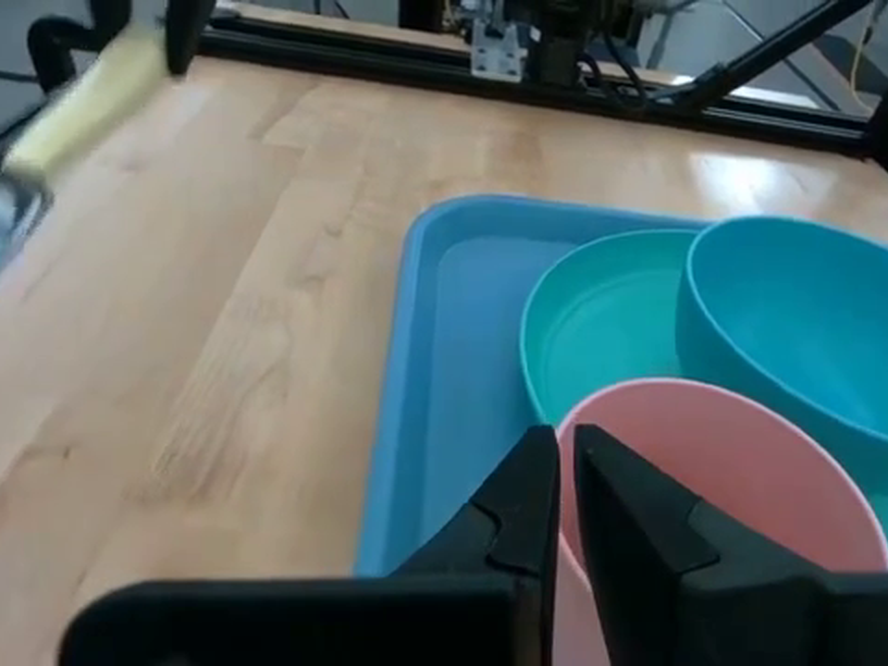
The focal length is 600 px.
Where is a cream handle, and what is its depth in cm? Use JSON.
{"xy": [124, 74], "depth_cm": 21.8}
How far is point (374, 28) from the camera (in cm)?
67.7
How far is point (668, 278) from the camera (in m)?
0.371
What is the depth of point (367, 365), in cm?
30.7
